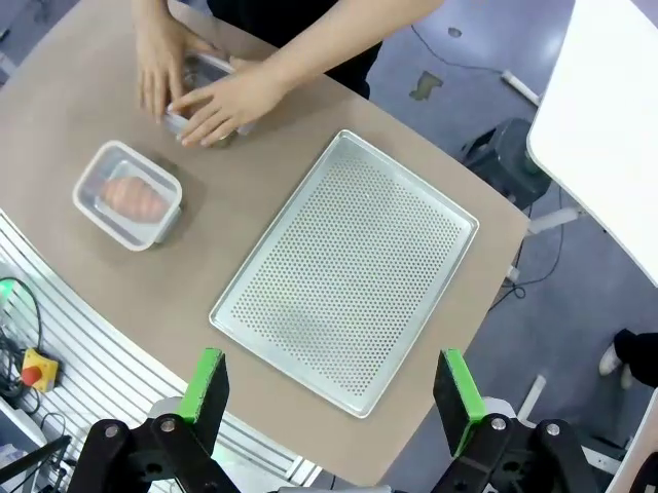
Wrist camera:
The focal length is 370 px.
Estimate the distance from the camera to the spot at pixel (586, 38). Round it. From the lens, the spot at pixel (586, 38) is about 0.8 m away.
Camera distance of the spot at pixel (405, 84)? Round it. In this image, the depth of the spot at pixel (405, 84) is roughly 1.7 m.
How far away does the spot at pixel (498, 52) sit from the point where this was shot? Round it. The distance from the camera to the spot at pixel (498, 52) is 1.8 m.
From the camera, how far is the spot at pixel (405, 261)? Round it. The camera is separated from the spot at pixel (405, 261) by 0.6 m.
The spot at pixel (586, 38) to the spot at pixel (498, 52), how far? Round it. In the real scene, the spot at pixel (586, 38) and the spot at pixel (498, 52) are separated by 1.1 m, point to point.
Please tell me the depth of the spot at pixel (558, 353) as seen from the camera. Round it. The camera is separated from the spot at pixel (558, 353) by 1.6 m.
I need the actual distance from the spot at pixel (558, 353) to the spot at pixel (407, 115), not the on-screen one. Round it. As the crow flies, the spot at pixel (558, 353) to the spot at pixel (407, 115) is 1.4 m.
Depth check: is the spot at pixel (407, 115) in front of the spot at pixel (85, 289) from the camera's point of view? No.
